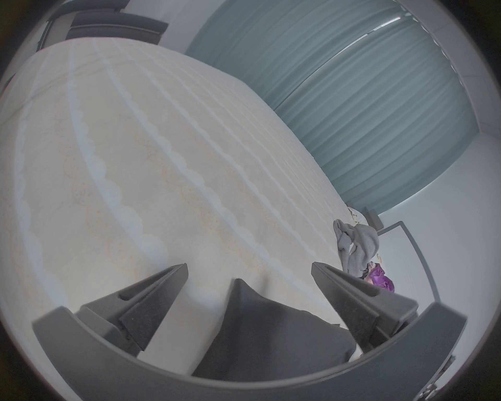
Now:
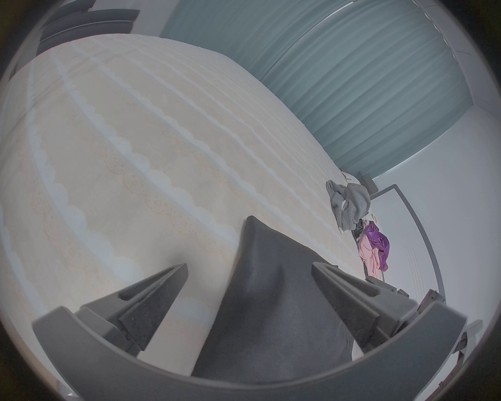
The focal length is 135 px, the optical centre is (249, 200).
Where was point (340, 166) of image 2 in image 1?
[347, 202]
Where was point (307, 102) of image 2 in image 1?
[317, 135]
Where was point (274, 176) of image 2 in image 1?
[278, 219]
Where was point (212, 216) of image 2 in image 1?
[190, 277]
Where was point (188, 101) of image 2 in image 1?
[191, 122]
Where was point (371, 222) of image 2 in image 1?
[377, 265]
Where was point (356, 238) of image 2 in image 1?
hidden
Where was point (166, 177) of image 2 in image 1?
[138, 219]
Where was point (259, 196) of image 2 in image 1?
[258, 247]
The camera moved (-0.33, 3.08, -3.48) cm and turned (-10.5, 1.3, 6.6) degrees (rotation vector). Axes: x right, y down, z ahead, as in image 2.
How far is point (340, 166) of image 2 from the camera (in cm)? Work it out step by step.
Match in image 1: (347, 202)
Lens distortion: too large to triangulate
Estimated depth ≈ 141.0 cm
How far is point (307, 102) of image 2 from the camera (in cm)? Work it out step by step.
Match in image 1: (317, 135)
Lens distortion: too large to triangulate
Estimated depth ≈ 110.3 cm
